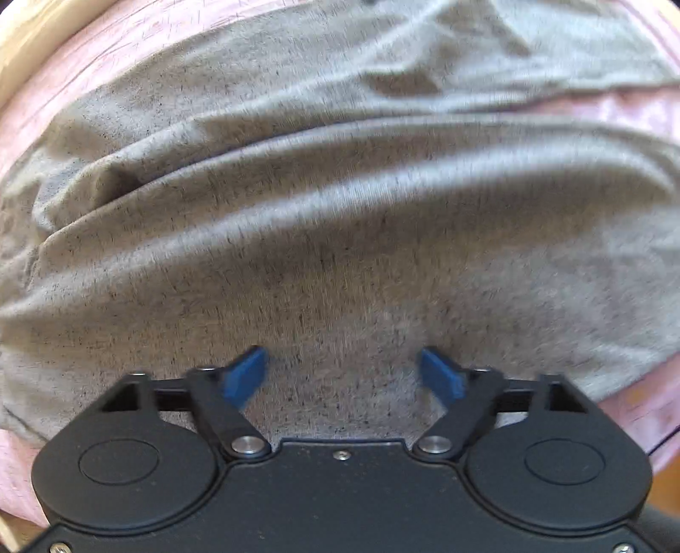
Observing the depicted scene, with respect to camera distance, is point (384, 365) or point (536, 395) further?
point (384, 365)

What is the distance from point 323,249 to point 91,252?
146mm

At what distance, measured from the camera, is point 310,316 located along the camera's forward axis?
159mm

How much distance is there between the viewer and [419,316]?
15.4 centimetres

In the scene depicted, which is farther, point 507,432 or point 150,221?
point 150,221

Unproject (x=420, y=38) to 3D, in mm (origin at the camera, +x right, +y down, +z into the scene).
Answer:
(61, -187, 190)

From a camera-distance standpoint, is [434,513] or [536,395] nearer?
[434,513]

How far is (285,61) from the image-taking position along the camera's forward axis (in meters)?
0.201

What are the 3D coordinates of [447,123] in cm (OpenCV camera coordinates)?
(5.9, -8.7, 15.6)

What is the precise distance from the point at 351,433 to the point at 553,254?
0.148 metres

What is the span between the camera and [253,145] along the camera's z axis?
0.513ft

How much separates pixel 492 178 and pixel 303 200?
101 millimetres

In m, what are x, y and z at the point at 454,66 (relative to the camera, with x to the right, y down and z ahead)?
(0.080, -0.151, 0.180)

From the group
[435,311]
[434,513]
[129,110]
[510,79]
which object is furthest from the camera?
[129,110]

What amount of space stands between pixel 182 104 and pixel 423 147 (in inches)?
7.58

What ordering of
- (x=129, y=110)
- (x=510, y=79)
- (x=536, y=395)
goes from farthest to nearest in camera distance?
(x=129, y=110), (x=510, y=79), (x=536, y=395)

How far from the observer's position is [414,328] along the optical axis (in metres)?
0.153

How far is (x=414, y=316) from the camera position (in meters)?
0.154

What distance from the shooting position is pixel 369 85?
0.546 feet

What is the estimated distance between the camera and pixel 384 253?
0.515ft

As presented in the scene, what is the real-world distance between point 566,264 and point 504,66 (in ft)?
0.517

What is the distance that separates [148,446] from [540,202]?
0.200m

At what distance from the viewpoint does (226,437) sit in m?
0.062
